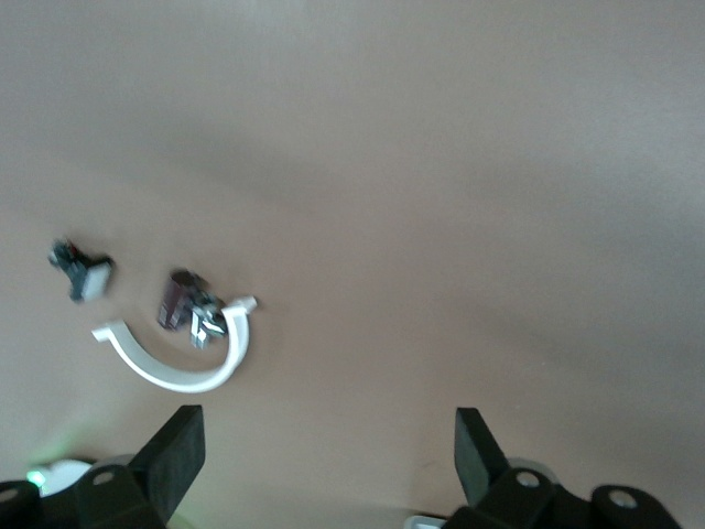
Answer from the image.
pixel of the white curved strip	x=190, y=382
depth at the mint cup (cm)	not in frame
